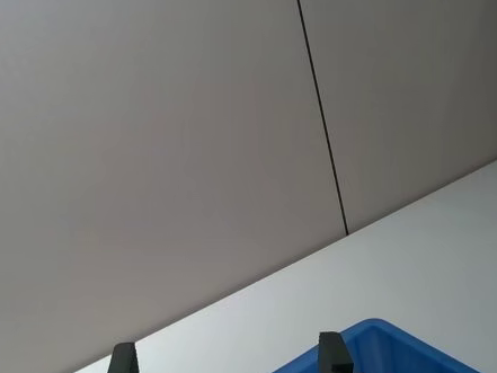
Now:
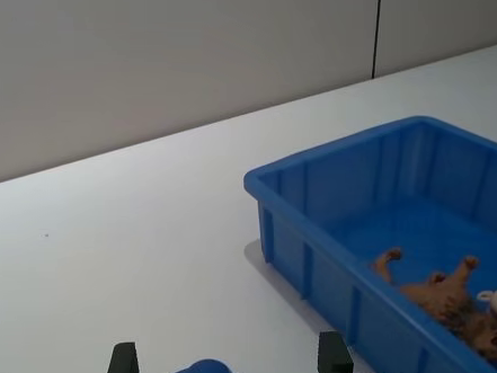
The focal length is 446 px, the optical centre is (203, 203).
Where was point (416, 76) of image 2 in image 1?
[389, 224]
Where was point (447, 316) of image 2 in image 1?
out of view
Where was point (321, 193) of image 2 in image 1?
out of view
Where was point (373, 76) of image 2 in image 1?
[348, 229]
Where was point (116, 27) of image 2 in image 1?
[83, 248]
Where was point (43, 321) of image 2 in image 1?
out of view
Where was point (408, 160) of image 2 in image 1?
[371, 363]
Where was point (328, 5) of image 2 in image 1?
[285, 181]
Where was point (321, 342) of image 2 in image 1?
on the gripper
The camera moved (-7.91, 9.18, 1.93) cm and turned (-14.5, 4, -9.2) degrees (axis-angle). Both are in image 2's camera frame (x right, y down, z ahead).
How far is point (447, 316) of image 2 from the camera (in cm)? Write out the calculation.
Same point in image 1: out of view, so can't triangulate
Depth ≈ 24.7 cm
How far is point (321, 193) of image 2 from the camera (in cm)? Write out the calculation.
Same point in image 1: out of view, so can't triangulate
Depth ≈ 35.2 cm
